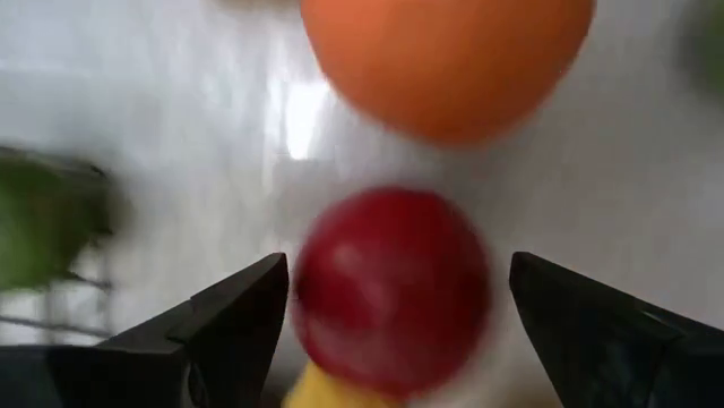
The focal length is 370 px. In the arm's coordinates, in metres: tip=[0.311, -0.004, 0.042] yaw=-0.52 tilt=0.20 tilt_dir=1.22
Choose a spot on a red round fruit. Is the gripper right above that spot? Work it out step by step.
Red round fruit: pixel (389, 288)
Going straight down, the gripper lands at: (399, 271)
Gap right in the image: about -0.003 m
Gap up in the image: about -0.003 m
Image right, in the arm's axes = (cos(yaw), sin(yaw)) = (cos(-0.52), sin(-0.52)) = (0.868, -0.497)
Image up, in the arm's axes = (-sin(yaw), cos(yaw)) = (0.497, 0.868)
Move = gap right * image right + gap up * image up = -0.003 * (0.868, -0.497) + (-0.003) * (0.497, 0.868) = (-0.004, -0.001) m
Goal = tip + move = (0.311, -0.004) + (-0.004, -0.001) = (0.307, -0.005) m
Distance to move = sqrt((-0.004)^2 + (-0.001)^2) = 0.004 m
Lined up (within 0.02 m)? 0.004 < 0.02, so yes
